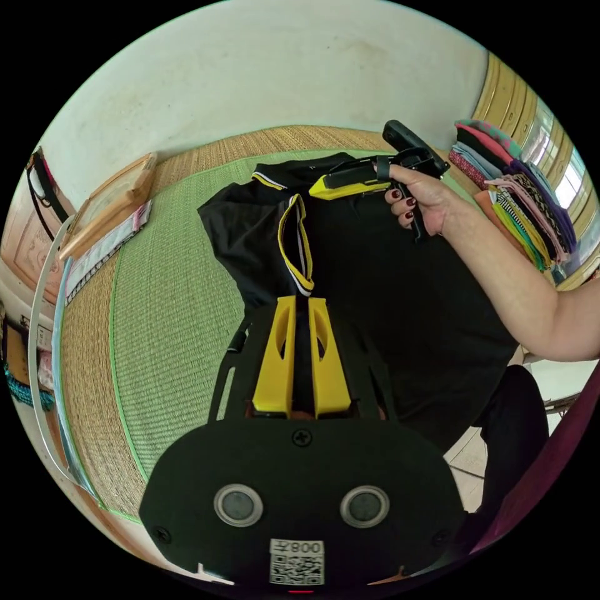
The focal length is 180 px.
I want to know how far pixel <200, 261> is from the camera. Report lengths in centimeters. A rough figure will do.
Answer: Maybe 36 cm.
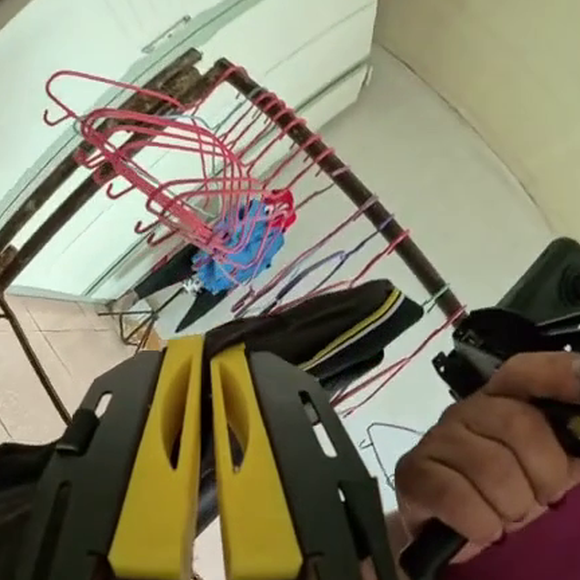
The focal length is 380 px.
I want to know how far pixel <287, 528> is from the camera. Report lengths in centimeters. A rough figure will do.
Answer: Maybe 6 cm.
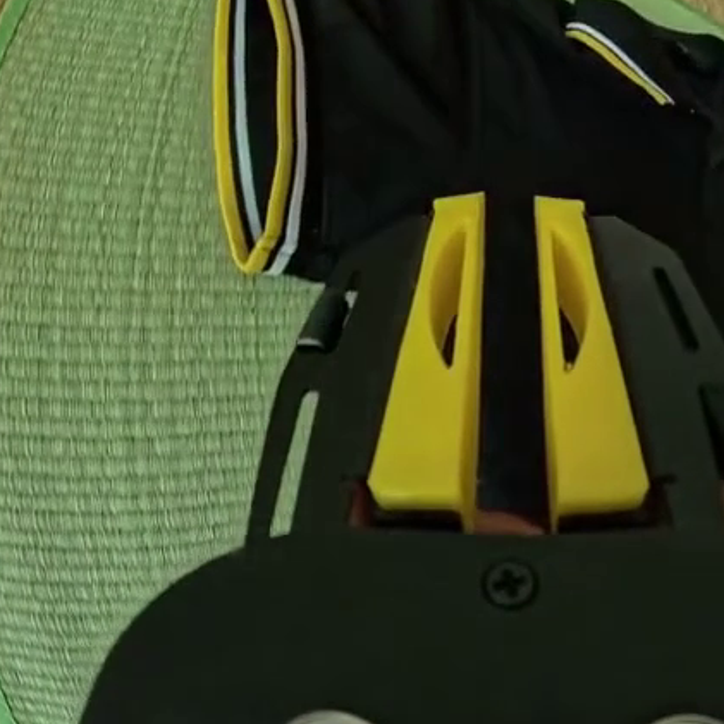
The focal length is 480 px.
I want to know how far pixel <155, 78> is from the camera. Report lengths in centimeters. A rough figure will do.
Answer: Maybe 30 cm.
